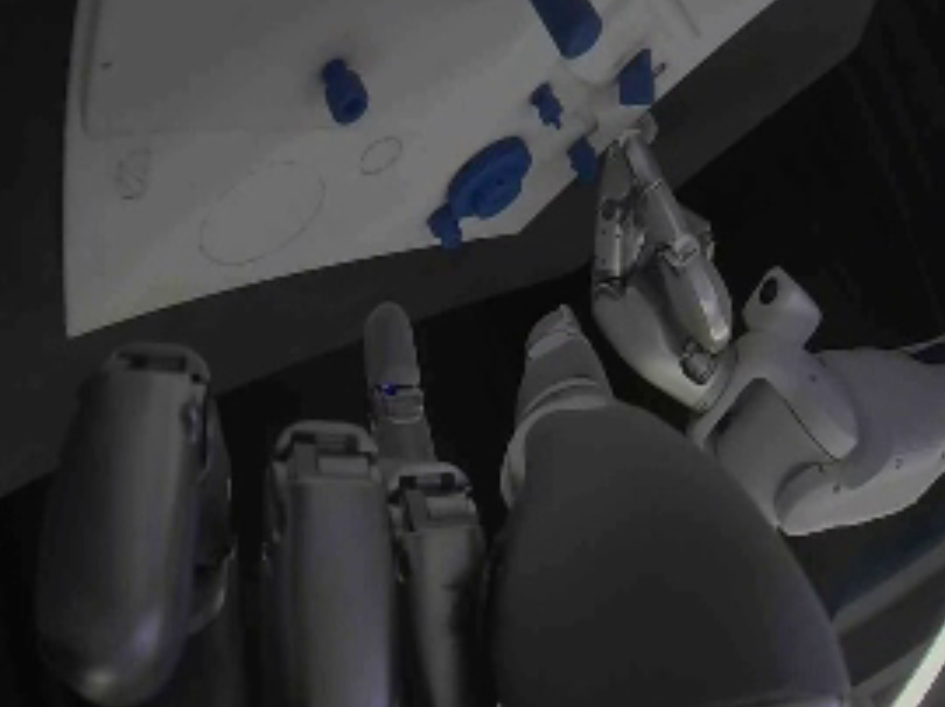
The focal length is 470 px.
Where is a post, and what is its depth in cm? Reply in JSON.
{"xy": [484, 183], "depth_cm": 28.3}
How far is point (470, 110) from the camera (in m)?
0.23
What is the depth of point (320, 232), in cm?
24.0
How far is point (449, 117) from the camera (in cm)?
22.0
